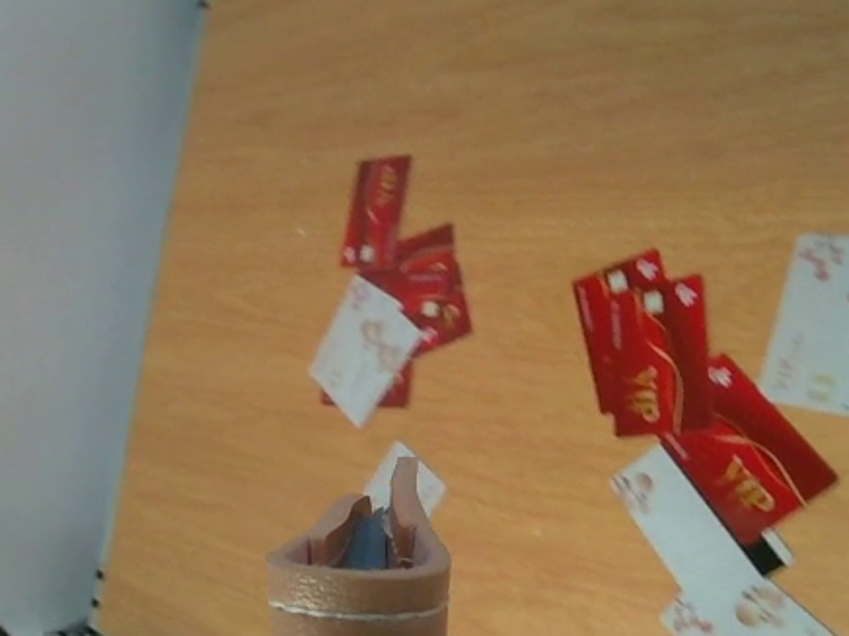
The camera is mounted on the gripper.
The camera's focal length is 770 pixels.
Scanning this photo from bottom to top, which do you reach first, the red credit card @ [754, 467] or the red VIP card @ [382, 183]?
Options: the red VIP card | the red credit card
Answer:
the red credit card
In the camera image, which way does the gripper travel when it goes straight from the red credit card @ [754, 467] over to the red VIP card @ [382, 183]: left or right?
Options: right | left
Answer:
left
If I tell a helper to swap the red credit card @ [754, 467] with the red VIP card @ [382, 183], in which direction would they carry the red credit card @ [754, 467] across the image, left or right?
Options: right | left
Answer:
left
Making a collage where they overlap and the real depth order is kept, which of the red VIP card @ [382, 183] or the red credit card @ [754, 467] goes in front?
Options: the red VIP card | the red credit card
Answer:
the red credit card
If the image is read out row by row starting from the top, is the red credit card @ [754, 467] reached before the red VIP card @ [382, 183]?
Options: yes | no
Answer:
no
